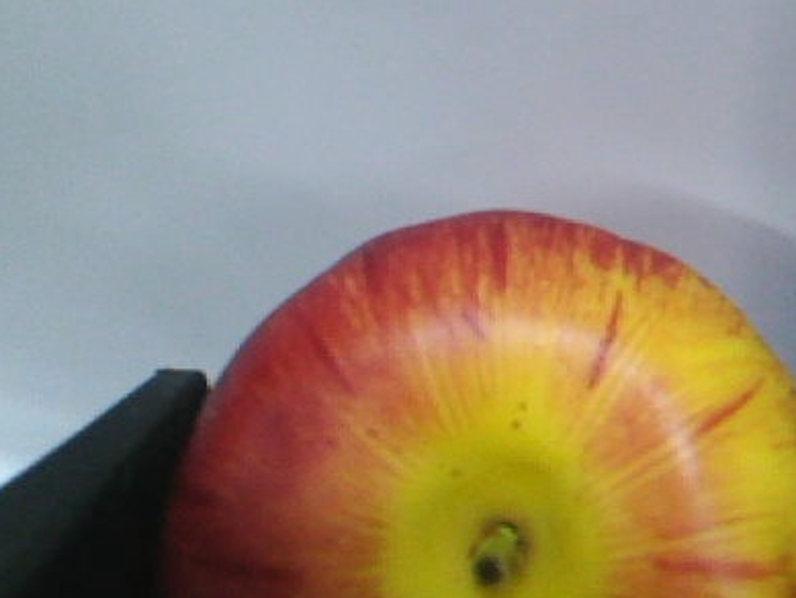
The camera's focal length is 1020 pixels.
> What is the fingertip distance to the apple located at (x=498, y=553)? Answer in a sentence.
Distance is 0.027 m.
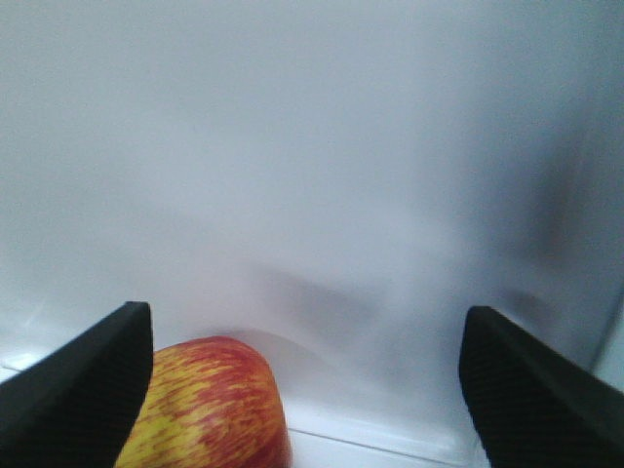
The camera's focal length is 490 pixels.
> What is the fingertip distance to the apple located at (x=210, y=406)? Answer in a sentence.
Distance is 0.052 m.
